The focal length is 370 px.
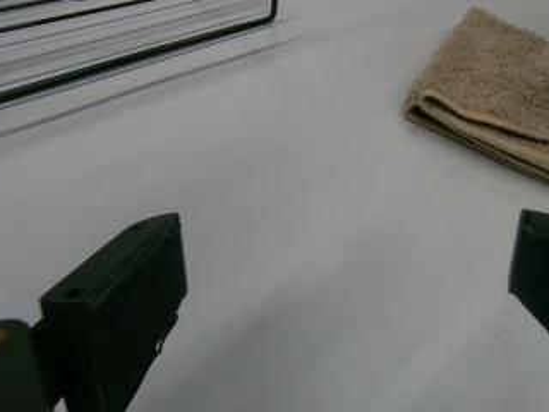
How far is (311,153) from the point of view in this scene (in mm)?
188

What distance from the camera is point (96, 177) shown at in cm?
17.5

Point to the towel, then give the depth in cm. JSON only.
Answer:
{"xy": [546, 93], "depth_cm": 19.8}

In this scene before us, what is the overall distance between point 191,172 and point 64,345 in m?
0.119

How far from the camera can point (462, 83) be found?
19.9cm

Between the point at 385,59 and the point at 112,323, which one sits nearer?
the point at 112,323

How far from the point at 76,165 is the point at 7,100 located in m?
0.063

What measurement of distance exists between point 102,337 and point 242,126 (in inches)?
5.82

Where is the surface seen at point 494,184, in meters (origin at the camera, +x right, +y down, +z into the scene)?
(0.112, -0.011, 0.178)

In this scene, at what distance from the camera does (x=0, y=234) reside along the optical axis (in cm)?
15.7

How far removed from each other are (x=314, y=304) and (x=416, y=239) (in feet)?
0.180

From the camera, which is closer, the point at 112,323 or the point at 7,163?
the point at 112,323

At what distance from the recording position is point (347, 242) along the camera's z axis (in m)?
0.157

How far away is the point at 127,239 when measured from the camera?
0.082 m

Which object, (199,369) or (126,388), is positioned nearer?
(126,388)

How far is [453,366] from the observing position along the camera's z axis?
0.417 ft

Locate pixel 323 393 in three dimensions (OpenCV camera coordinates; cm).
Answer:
(1.6, 6.2, 12.2)

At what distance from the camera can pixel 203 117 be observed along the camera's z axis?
0.660ft
